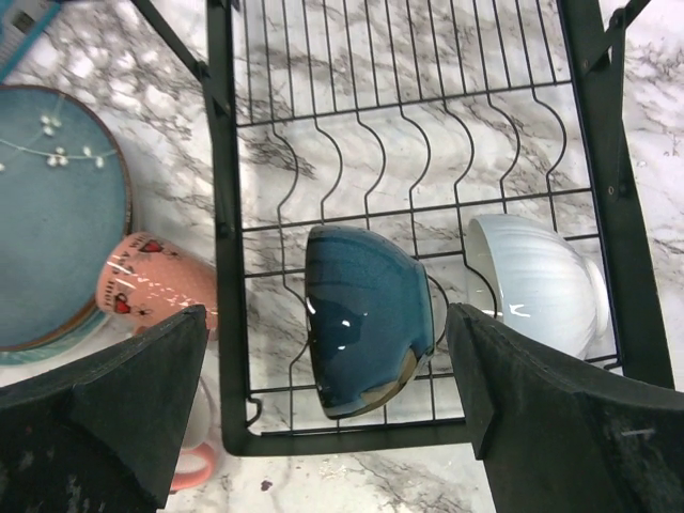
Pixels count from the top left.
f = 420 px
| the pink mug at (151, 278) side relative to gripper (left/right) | Left. |
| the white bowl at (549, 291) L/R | Right. |
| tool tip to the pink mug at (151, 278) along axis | 10.2 cm. |
